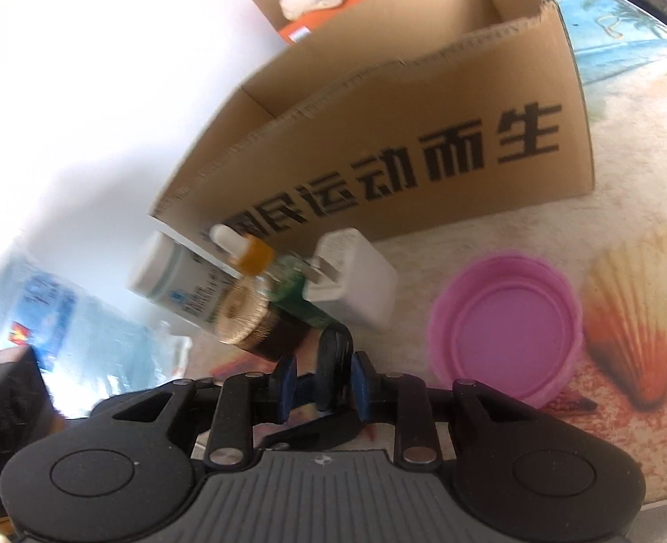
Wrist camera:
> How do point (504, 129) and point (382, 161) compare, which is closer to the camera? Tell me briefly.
Point (504, 129) is nearer the lens.
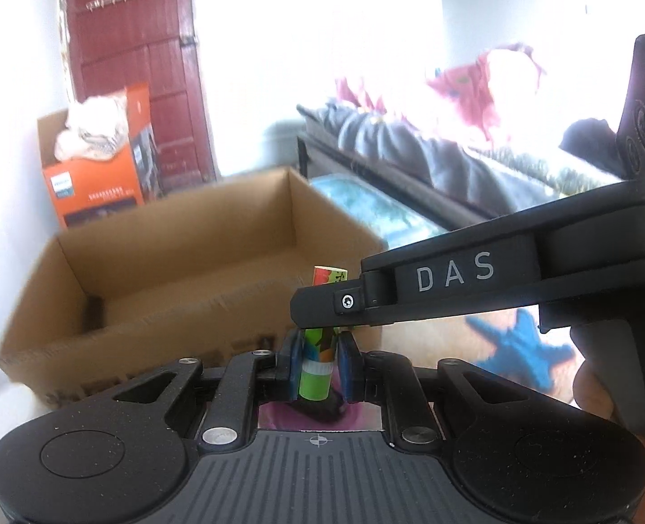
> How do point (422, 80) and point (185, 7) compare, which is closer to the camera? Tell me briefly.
Point (422, 80) is nearer the lens.
